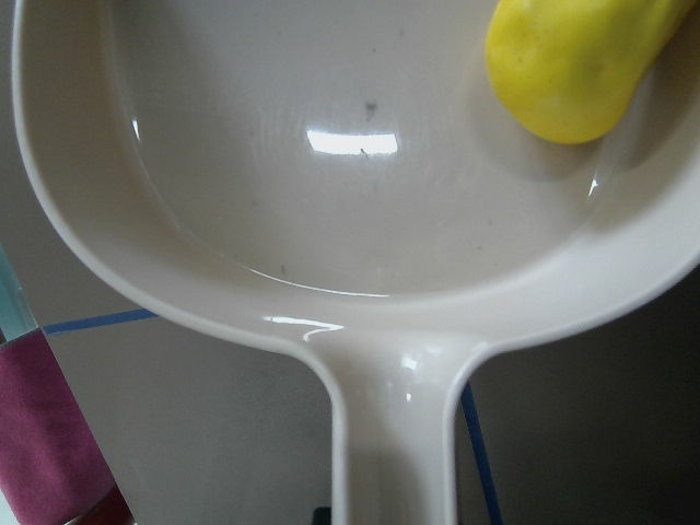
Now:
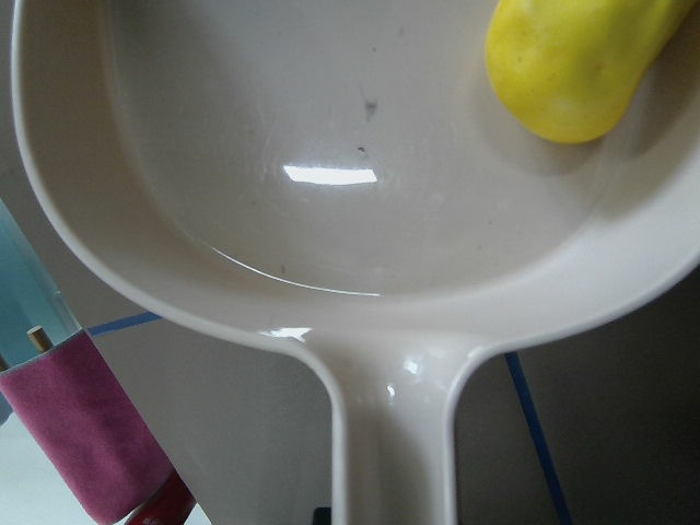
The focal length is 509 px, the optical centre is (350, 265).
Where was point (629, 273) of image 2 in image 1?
[558, 306]
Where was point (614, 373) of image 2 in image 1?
[563, 422]
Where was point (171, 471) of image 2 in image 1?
[112, 486]
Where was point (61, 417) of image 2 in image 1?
[5, 416]
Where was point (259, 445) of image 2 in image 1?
[205, 465]
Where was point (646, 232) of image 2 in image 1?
[580, 270]
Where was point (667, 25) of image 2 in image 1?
moved
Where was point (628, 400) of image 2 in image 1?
[575, 451]
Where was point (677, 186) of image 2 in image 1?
[612, 230]
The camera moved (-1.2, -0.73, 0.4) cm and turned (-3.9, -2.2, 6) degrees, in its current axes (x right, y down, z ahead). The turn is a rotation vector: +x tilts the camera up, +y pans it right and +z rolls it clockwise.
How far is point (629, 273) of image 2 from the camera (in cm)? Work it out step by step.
In image 1: (558, 306)
Lens distortion: small
Corrected for the turn = (558, 306) rotated by (3.9, 2.2, -6) degrees = (582, 248)
Parallax in x = 582 - 629 = -47 px
Pixels from centre = 582 - 350 = 232 px
Depth = (focal length * move right - pixels from centre * move ahead) / parallax = (509 * (-1.2) - 232 * 0.4) / (-47) = (-610.8 - 92.8) / (-47) = -703.6 / (-47) = 15.0 cm
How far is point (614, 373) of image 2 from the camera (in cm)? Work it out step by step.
In image 1: (563, 422)
Lens distortion: small
Corrected for the turn = (563, 422) rotated by (3.9, 2.2, -6) degrees = (596, 363)
Parallax in x = 596 - 614 = -18 px
Pixels from centre = 596 - 350 = 246 px
Depth = (focal length * move right - pixels from centre * move ahead) / parallax = (509 * (-1.2) - 246 * 0.4) / (-18) = (-610.8 - 98.4) / (-18) = -709.2 / (-18) = 39.4 cm
